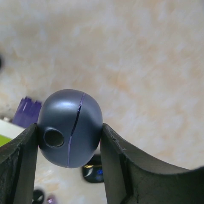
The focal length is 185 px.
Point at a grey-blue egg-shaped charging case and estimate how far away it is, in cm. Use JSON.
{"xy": [70, 128], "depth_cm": 12.1}
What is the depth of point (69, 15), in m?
0.316
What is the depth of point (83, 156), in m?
0.130
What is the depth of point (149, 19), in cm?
35.0
